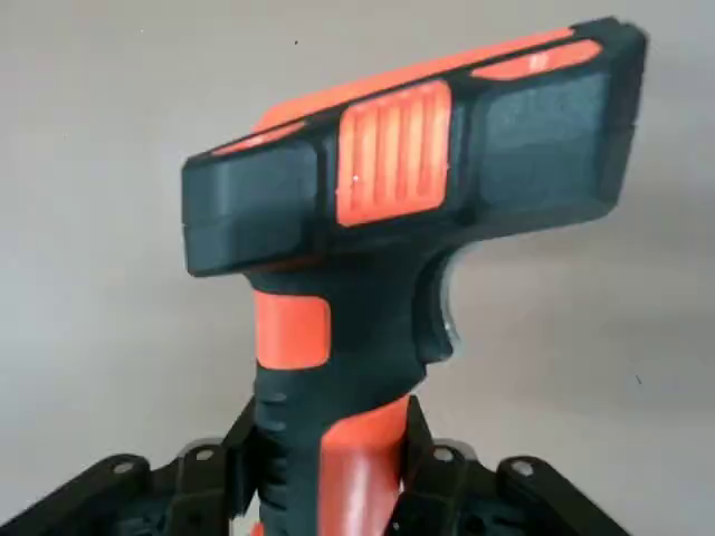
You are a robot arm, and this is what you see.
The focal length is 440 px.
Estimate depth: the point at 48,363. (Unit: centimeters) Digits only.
56.7

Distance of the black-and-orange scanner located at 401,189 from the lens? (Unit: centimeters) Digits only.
8.6

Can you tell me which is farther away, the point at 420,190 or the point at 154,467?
point at 154,467

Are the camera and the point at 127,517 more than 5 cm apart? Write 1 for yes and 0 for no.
1

